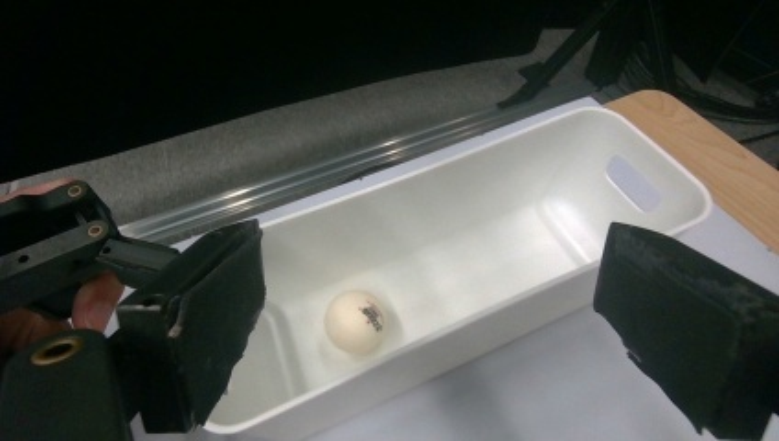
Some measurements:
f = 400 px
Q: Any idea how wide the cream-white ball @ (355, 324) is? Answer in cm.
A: The cream-white ball @ (355, 324) is approximately 3.9 cm in width.
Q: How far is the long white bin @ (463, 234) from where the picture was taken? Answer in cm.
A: Looking through the camera, the long white bin @ (463, 234) is about 31.0 cm away.
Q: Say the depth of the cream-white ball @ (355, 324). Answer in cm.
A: Relative to the camera, the cream-white ball @ (355, 324) sits at a depth of 25.9 cm.
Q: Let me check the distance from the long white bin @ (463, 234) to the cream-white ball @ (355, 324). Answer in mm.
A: The distance separating the long white bin @ (463, 234) and the cream-white ball @ (355, 324) is roughly 110 mm.
